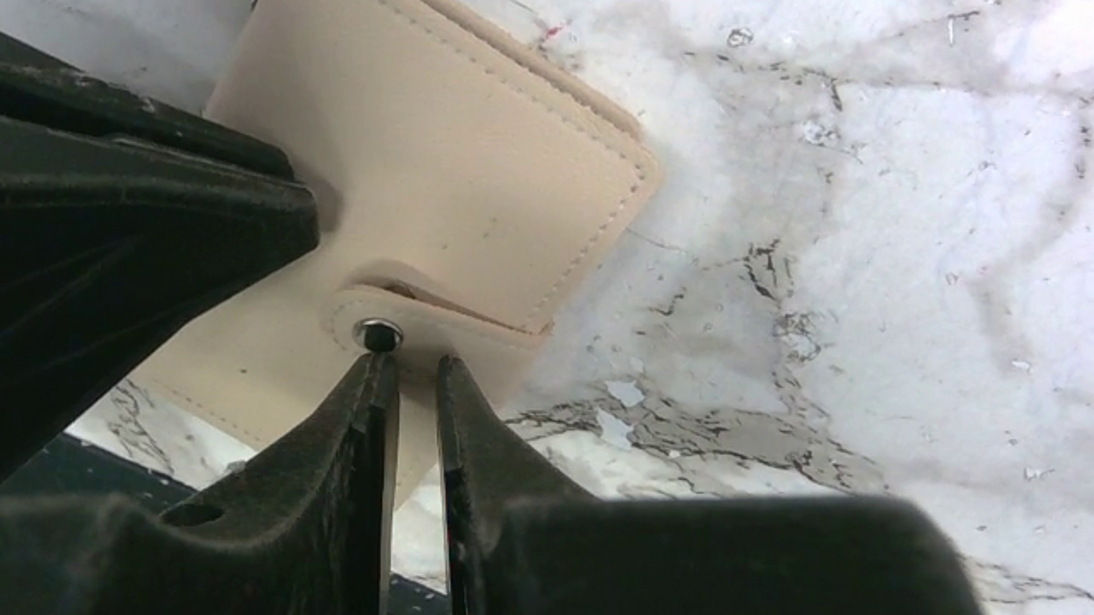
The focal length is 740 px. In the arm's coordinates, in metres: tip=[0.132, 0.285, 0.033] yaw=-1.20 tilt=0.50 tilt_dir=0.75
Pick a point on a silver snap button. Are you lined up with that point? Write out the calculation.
Silver snap button: at (376, 330)
Spot straight below the gripper: (419, 365)
Gap right in the image ≈ -0.009 m
Gap up in the image ≈ 0.008 m
Image right, in the arm's axes = (cos(yaw), sin(yaw)) = (cos(-1.20), sin(-1.20)) = (0.362, -0.932)
Image up, in the arm's axes = (-sin(yaw), cos(yaw)) = (0.932, 0.362)
Move = gap right * image right + gap up * image up = -0.009 * (0.362, -0.932) + 0.008 * (0.932, 0.362) = (0.004, 0.011) m
Goal = tip + move = (0.132, 0.285) + (0.004, 0.011) = (0.136, 0.296) m
Length of the move = sqrt(0.004^2 + 0.011^2) = 0.012 m
Lined up (within 0.02 m)? 0.012 < 0.02, so yes
